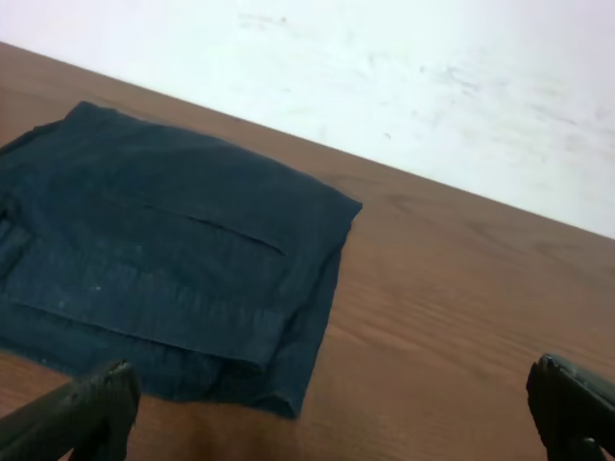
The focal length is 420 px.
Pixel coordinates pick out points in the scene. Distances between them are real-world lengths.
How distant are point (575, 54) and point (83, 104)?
1.786ft

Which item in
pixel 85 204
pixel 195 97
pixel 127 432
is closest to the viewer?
pixel 127 432

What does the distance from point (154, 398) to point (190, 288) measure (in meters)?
0.066

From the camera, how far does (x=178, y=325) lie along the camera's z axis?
248 mm

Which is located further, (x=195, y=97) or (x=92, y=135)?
(x=195, y=97)

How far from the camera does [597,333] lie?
0.391m

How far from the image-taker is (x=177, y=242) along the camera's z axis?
29.0 cm

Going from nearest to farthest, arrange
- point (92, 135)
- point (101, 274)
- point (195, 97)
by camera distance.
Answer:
point (101, 274) → point (92, 135) → point (195, 97)

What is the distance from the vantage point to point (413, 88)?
1.730 ft

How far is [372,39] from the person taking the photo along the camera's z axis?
505mm

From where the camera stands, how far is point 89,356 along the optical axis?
9.25 inches

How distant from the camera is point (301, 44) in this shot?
0.524m

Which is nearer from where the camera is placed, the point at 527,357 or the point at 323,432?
the point at 323,432

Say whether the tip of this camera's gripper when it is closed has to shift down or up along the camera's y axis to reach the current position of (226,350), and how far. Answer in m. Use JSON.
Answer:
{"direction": "down", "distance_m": 0.035}

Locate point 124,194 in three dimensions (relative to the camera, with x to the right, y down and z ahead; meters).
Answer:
(-0.131, -0.026, 0.308)

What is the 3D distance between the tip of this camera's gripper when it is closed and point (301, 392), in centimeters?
17.9

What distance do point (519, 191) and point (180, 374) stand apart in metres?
0.520

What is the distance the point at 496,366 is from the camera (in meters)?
0.324

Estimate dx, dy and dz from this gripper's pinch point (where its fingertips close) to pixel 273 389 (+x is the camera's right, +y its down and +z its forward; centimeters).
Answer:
(-2.5, 6.0, 15.1)

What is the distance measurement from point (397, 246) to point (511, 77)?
0.889 feet

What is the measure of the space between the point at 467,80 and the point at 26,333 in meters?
0.511

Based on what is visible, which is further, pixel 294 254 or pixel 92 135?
pixel 92 135

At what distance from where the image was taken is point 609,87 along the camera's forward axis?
0.485m

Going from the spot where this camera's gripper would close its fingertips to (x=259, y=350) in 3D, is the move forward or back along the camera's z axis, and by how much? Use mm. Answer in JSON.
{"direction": "forward", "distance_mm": 152}

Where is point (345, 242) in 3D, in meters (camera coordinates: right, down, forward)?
(0.038, 0.012, 0.412)

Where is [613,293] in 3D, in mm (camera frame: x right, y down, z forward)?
(357, 74, 460)

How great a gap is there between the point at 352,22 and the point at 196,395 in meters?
0.448
